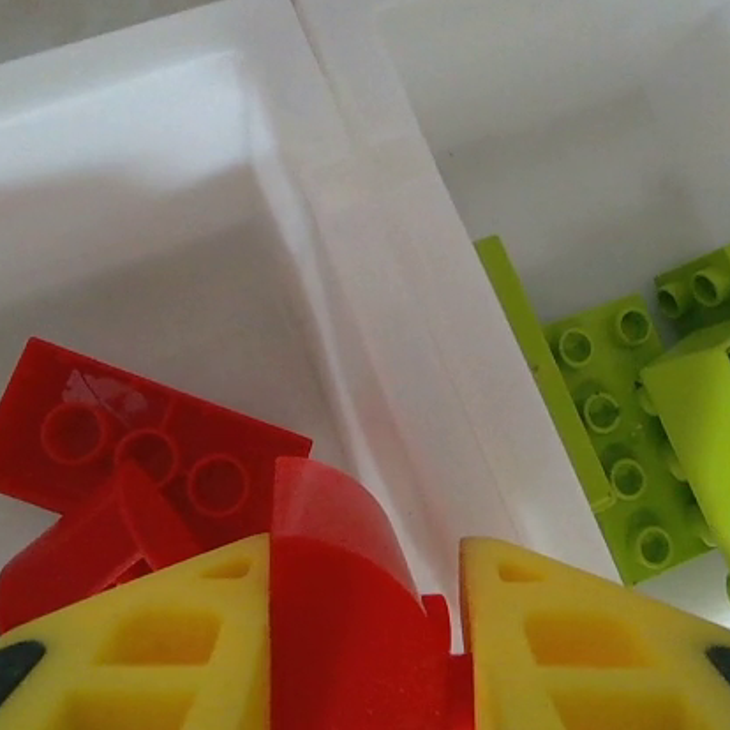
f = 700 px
(1) Does a push to the left in the image carry the lime green bricks toward or away from the small red studded brick near (x=344, y=614)?
a. away from
b. toward
Solution: b
(2) If this photo were flipped left to right, would the lime green bricks appear to the right or left of the small red studded brick near (x=344, y=614)?
a. left
b. right
Solution: a
